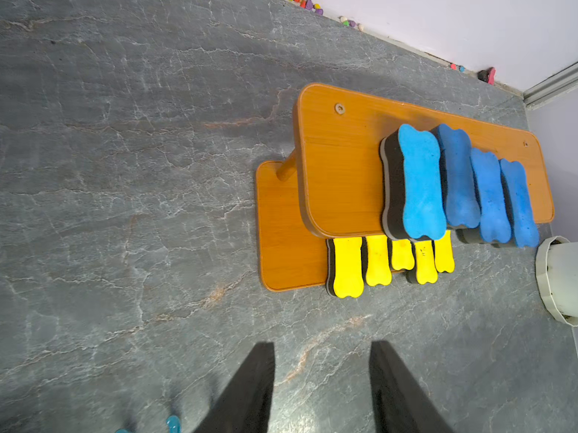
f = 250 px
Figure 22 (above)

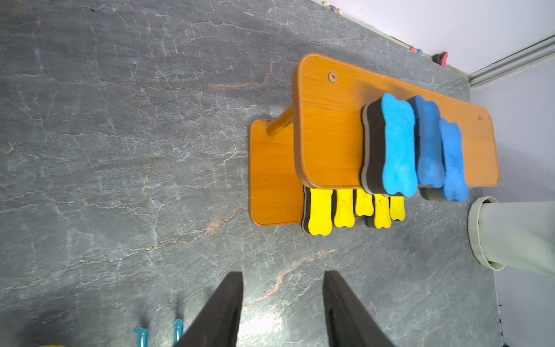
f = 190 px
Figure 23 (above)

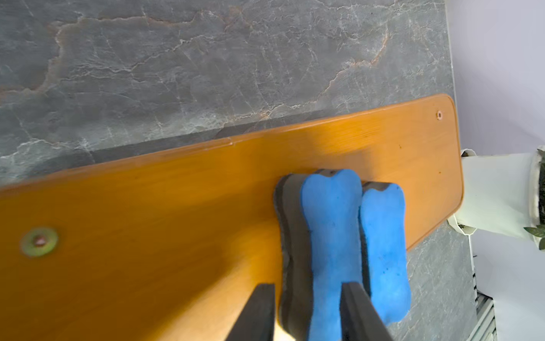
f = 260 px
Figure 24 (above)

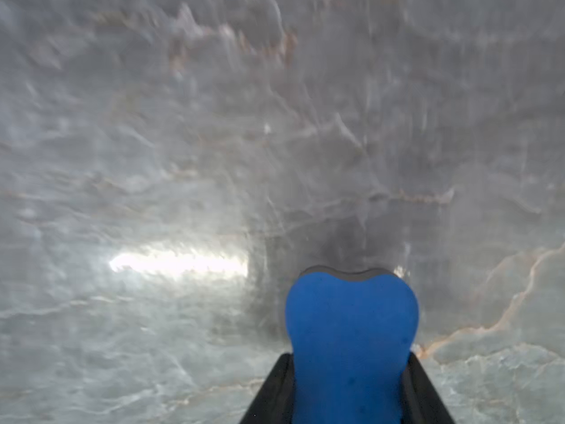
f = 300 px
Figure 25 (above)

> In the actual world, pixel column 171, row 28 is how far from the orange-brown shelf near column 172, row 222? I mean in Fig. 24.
Around 192mm, point to point.
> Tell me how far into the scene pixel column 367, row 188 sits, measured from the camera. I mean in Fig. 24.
125mm.
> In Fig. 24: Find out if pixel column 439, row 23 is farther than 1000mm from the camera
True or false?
false
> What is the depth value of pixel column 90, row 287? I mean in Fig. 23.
I'd say 186mm.
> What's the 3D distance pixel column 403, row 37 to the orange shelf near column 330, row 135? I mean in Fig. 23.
~495mm
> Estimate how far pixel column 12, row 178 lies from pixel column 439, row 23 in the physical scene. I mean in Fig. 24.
Roughly 631mm in a straight line.
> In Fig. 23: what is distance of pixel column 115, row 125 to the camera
210mm from the camera.
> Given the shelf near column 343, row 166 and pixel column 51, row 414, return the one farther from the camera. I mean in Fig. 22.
The more distant is pixel column 51, row 414.
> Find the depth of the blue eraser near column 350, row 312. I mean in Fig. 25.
The blue eraser near column 350, row 312 sits about 83mm away.
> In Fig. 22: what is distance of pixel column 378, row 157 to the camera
Estimated at 170mm.
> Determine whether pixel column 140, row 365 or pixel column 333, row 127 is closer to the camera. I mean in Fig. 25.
Closer: pixel column 333, row 127
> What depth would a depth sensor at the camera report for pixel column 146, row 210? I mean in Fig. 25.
The camera is 122mm from pixel column 146, row 210.
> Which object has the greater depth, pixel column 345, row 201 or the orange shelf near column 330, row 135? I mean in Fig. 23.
The more distant is pixel column 345, row 201.
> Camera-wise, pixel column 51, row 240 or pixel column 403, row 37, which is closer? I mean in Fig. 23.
Going with pixel column 51, row 240.
